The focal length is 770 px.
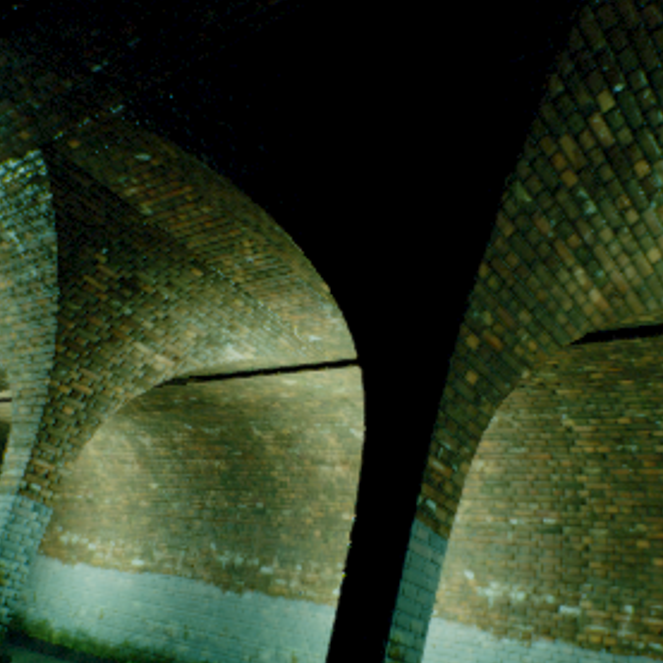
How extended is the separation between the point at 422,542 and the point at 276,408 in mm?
6593

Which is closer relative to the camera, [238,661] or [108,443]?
[238,661]

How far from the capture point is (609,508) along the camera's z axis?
8.72 m

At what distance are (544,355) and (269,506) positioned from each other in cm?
756

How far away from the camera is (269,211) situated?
5847 millimetres

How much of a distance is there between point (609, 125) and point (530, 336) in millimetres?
1461

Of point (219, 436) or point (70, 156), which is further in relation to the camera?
point (219, 436)

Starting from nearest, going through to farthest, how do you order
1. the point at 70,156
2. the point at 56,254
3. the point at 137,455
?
the point at 70,156 < the point at 56,254 < the point at 137,455

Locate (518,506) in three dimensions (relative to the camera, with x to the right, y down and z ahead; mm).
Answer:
(2331, 2215, 9438)

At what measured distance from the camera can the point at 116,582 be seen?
14.1 meters

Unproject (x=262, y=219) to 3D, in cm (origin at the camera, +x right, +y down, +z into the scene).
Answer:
(-59, -91, 660)

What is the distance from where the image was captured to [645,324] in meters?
6.97

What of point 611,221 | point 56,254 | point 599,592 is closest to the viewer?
point 611,221

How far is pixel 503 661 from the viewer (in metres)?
8.92

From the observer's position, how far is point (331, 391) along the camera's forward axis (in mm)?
9931

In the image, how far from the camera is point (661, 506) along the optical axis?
27.4ft

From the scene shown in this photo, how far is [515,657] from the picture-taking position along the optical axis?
8.86m

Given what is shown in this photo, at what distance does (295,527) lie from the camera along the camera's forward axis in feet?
38.7

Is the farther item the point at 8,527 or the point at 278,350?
the point at 278,350

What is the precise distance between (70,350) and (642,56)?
6.09m

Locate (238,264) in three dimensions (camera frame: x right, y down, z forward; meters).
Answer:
(-0.93, -0.63, 7.74)

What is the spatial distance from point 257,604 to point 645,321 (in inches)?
300

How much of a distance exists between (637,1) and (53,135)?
4348 mm
